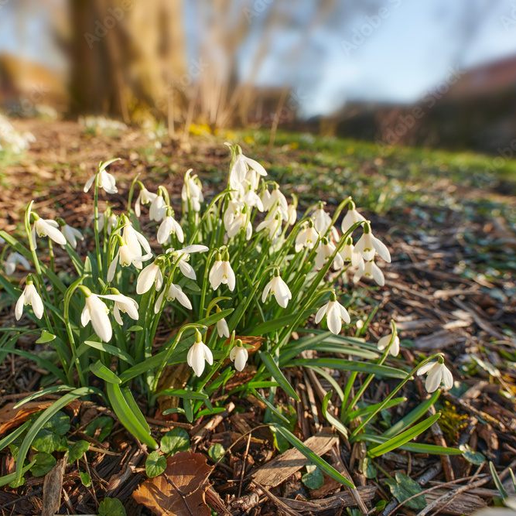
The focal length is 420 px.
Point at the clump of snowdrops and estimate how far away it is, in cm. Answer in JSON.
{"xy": [153, 309], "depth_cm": 26.5}
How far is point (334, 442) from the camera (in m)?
0.274
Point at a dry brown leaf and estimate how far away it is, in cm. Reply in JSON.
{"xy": [15, 415], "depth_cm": 24.7}
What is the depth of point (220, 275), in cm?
24.0
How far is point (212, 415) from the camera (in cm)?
28.3
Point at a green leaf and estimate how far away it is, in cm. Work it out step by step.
Pixel: (314, 457)
Edges: (275, 425), (353, 488)
Apparent size = √((353 − 275)² + (488 − 425)²) = 100 px
Physical size ≈ 5.8 cm
Depth = focal length × physical size / apparent size = 420 × 5.8 / 100 = 24.4 cm
